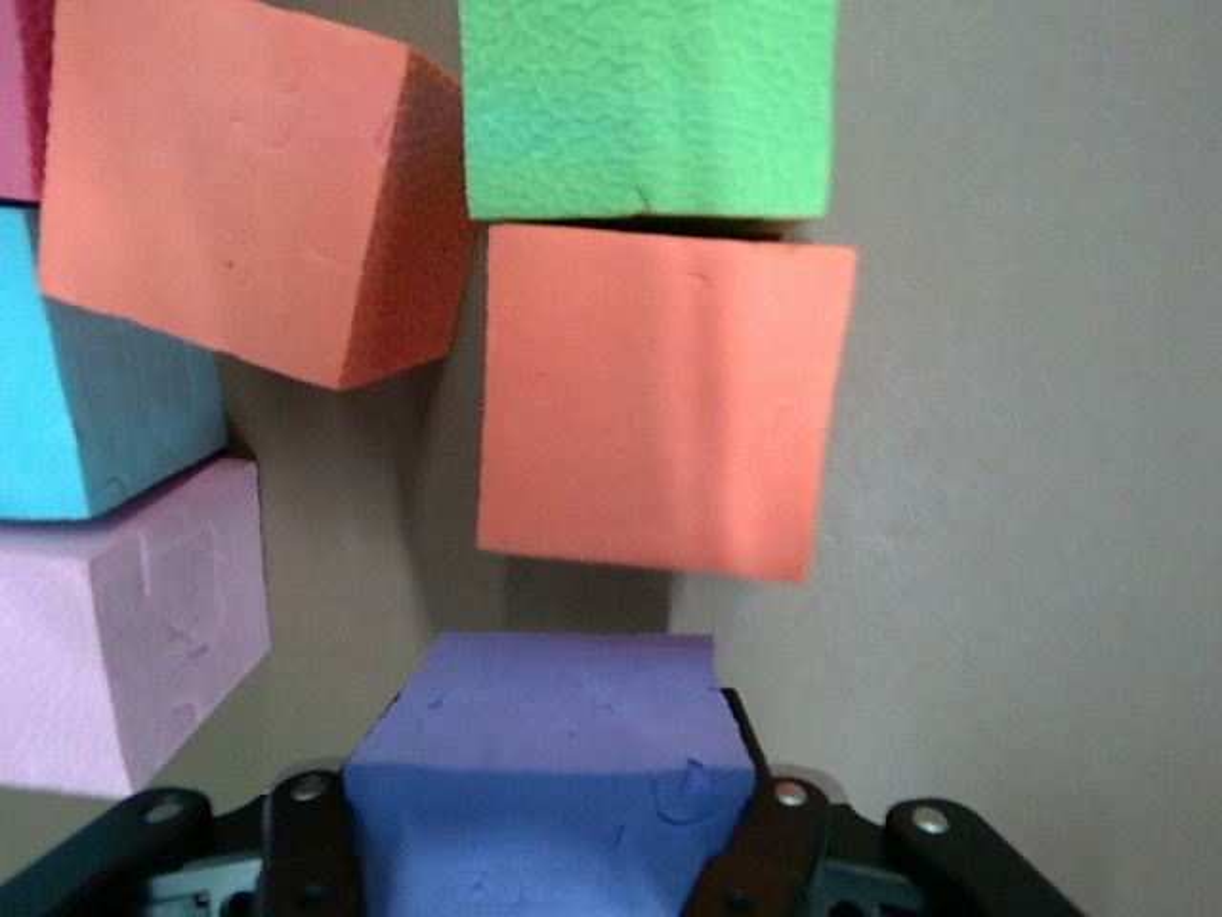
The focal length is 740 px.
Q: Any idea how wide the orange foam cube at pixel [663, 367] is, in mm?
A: 59 mm
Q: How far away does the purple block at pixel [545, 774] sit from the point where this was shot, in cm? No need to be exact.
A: 11 cm
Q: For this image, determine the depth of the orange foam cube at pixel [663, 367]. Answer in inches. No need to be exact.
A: 5 in
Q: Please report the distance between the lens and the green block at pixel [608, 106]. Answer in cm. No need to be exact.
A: 12 cm
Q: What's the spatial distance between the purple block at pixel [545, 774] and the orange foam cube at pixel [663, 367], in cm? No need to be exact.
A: 7 cm
